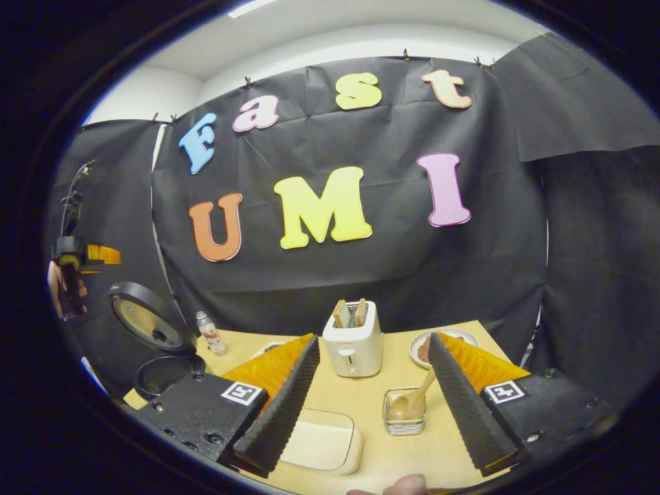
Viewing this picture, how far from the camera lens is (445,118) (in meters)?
0.692

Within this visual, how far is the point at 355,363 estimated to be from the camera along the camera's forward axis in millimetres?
454

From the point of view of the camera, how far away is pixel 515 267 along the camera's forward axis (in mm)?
649

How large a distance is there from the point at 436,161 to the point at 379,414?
915 millimetres

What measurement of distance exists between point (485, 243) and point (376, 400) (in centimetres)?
71.0

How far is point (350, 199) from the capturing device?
0.797 m

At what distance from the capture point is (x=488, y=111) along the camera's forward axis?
62.2 centimetres

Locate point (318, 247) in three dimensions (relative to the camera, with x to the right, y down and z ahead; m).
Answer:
(-0.043, -0.001, 0.825)

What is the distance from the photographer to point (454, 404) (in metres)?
0.067

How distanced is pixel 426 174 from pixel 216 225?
89.4 centimetres

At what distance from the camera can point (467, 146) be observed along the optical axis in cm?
67.0

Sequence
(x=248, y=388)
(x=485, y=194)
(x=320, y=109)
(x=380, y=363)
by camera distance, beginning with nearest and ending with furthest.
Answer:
(x=248, y=388) → (x=380, y=363) → (x=485, y=194) → (x=320, y=109)

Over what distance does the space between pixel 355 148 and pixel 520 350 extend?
4.217ft

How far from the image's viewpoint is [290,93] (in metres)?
0.810

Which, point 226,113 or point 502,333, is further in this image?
point 226,113

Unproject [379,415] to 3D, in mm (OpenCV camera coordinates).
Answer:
(80, 391, 320)

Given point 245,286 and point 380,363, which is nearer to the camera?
point 380,363

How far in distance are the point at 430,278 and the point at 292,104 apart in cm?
104.0

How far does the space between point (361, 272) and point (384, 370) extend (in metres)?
0.407

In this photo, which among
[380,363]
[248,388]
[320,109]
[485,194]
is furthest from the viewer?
[320,109]

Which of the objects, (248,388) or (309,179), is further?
(309,179)

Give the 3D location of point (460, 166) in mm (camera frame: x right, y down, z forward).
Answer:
(482, -360, 688)

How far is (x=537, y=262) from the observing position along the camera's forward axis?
24.07 inches
